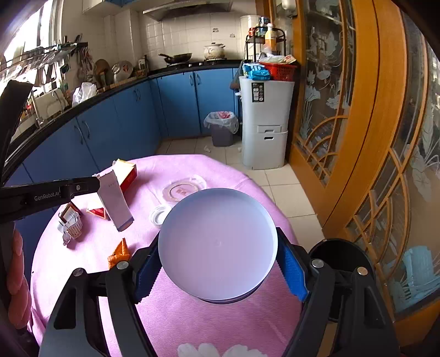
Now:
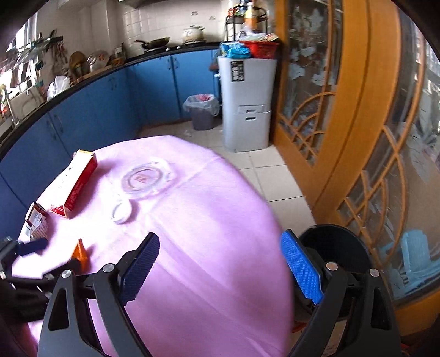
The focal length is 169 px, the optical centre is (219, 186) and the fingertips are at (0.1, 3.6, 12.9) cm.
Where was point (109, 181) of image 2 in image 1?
[150, 191]
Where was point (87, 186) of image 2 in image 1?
[127, 192]
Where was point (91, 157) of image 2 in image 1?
[133, 168]
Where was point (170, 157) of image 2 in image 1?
[206, 175]
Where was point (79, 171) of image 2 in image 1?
[121, 179]
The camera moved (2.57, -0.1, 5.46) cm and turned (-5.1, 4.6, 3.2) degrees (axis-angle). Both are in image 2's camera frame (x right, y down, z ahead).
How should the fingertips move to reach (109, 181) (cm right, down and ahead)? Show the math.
In image 1: (150, 191)
Lens distortion: too large to triangulate
Estimated depth ≈ 23.6 cm
Right of the camera ≈ -18.1 cm
Down from the camera ≈ -0.8 cm
Offset = (right, down, depth) - fingertips = (-18.1, -0.8, 23.6) - (0.1, 3.6, 12.9) = (-18.2, -4.4, 10.7) cm
Would closing now pinch that exact spot? no
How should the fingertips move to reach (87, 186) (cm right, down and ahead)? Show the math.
In image 1: (127, 192)
Lens distortion: too large to triangulate
Estimated depth ≈ 23.2 cm
Right of the camera ≈ -23.4 cm
Down from the camera ≈ 0.0 cm
Offset = (right, down, depth) - fingertips = (-23.4, 0.0, 23.2) - (0.1, 3.6, 12.9) = (-23.5, -3.6, 10.3) cm
Would closing now pinch that exact spot? no
